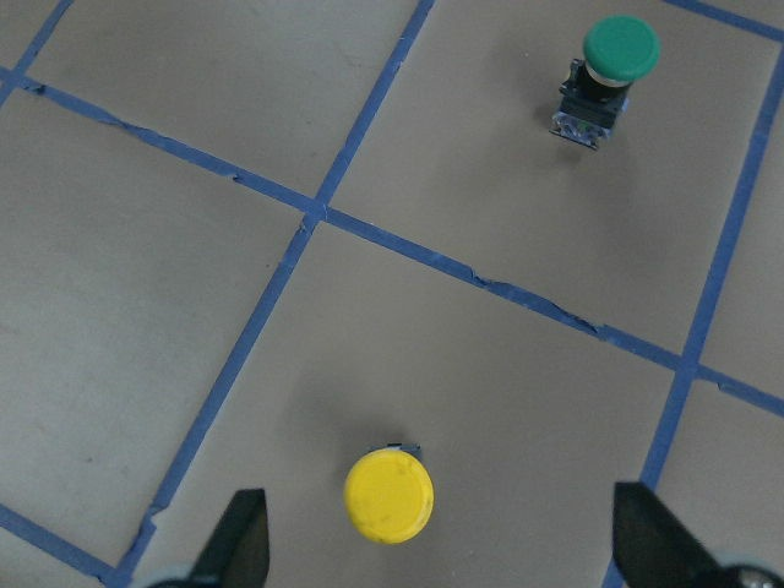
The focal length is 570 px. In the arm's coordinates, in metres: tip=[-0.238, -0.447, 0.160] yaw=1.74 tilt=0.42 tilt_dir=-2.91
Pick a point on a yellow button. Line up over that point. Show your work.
Yellow button: at (387, 495)
Going straight down, the gripper lands at: (430, 491)
Offset right in the picture ≈ -0.018 m
Offset up in the picture ≈ -0.001 m
Picture right, in the arm's axes = (cos(yaw), sin(yaw)) = (cos(1.74), sin(1.74)) = (-0.168, 0.986)
Picture up, in the arm's axes = (-sin(yaw), cos(yaw)) = (-0.986, -0.168)
Move = offset right × picture right + offset up × picture up = -0.018 × (-0.168, 0.986) + (-0.001) × (-0.986, -0.168) = (0.004, -0.018) m
New position = tip + move = (-0.238, -0.447) + (0.004, -0.018) = (-0.234, -0.465) m
Distance to move = √(0.004² + (-0.018)²) = 0.018 m
Lined up already (within 0.02 m)? 0.018 < 0.02, so yes
